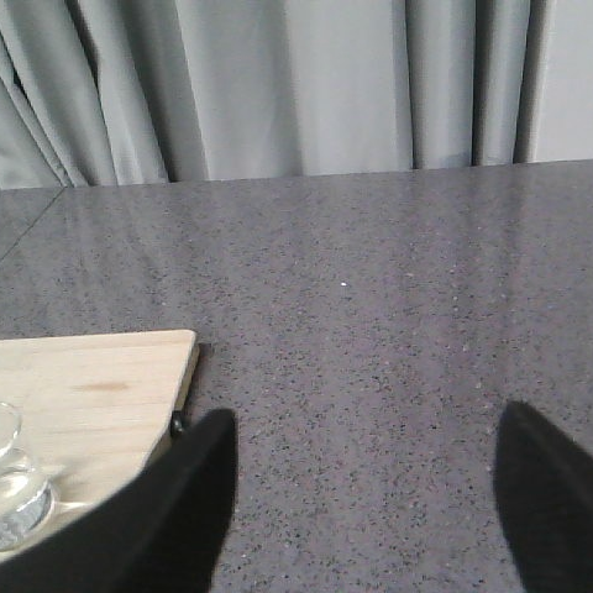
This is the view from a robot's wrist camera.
Question: so is the cup at pixel [14, 494] left of the tool tip or what
Answer: Yes

Question: Still short of the cup at pixel [14, 494] after the jaws advance 0.07 m straight ahead?
Answer: Yes

Question: Based on the wrist camera, what up or down move of the end effector aligns it with the cup at pixel [14, 494] (meters)? No need to be exact.
Answer: down by 0.13

